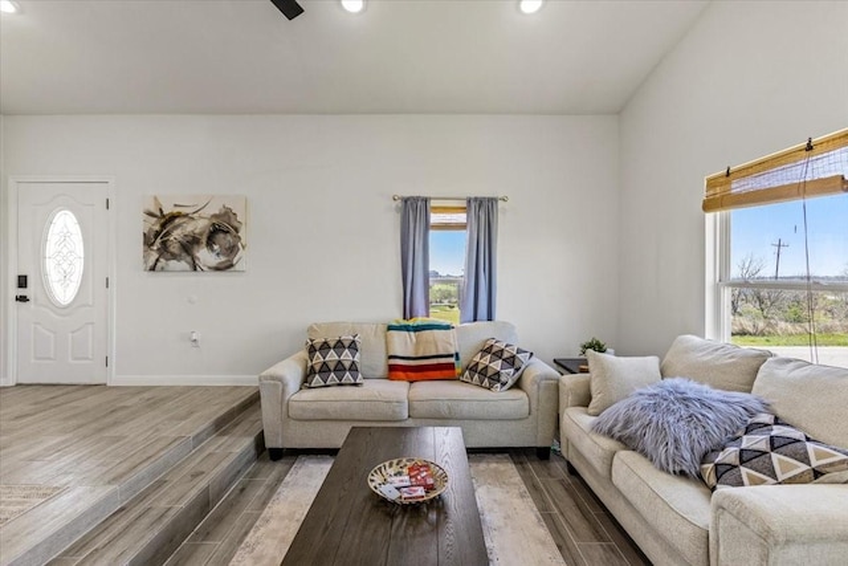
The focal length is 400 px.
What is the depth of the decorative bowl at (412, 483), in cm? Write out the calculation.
Edge pixels: (366, 480), (448, 480)
Actual size ~ 34.8 cm
Size in the image = 448 - 366 = 82 px
Distance from the camera = focal length * actual size / size in the image = 400 * 34.8 / 82 = 169.8 cm
